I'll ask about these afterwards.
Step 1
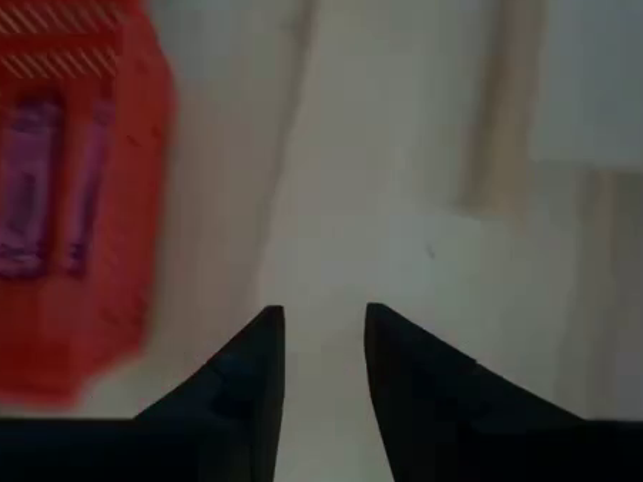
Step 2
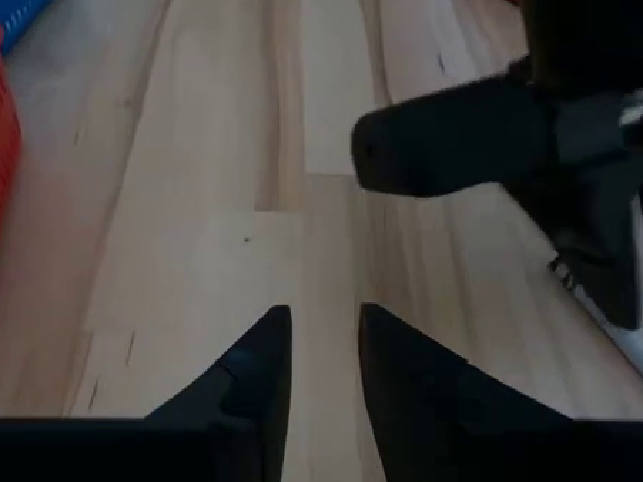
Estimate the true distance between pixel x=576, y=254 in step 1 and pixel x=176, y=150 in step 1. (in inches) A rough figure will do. 6 inches.
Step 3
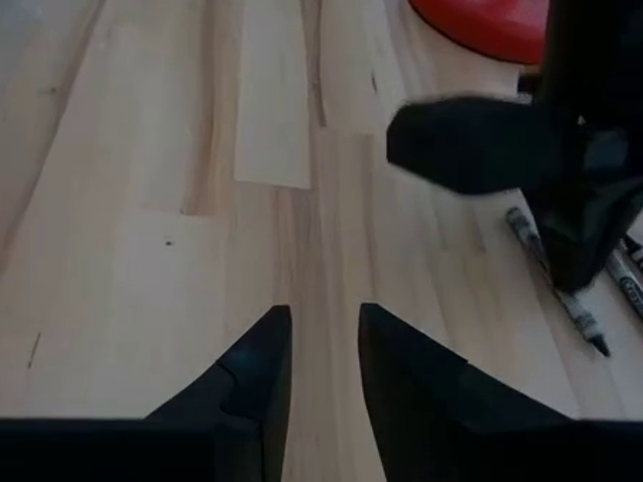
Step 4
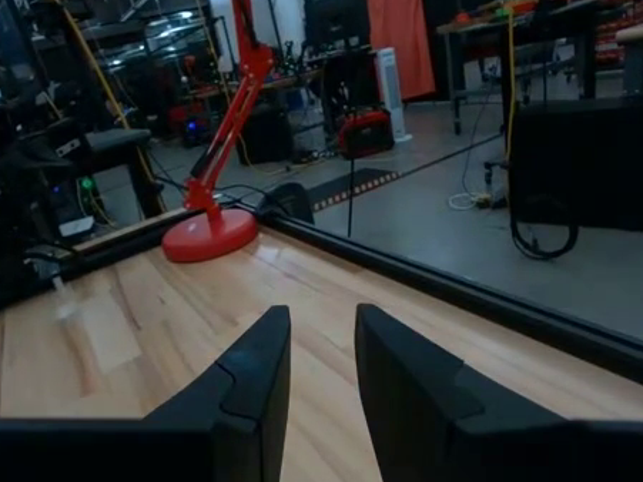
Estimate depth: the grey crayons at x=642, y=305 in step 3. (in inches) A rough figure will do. 10 inches.
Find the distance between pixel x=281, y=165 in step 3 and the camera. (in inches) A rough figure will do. 10 inches.
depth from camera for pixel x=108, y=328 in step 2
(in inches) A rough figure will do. 7 inches.
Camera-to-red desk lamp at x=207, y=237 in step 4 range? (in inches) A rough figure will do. 26 inches.
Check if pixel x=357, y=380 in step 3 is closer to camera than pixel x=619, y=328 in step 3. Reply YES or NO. YES.
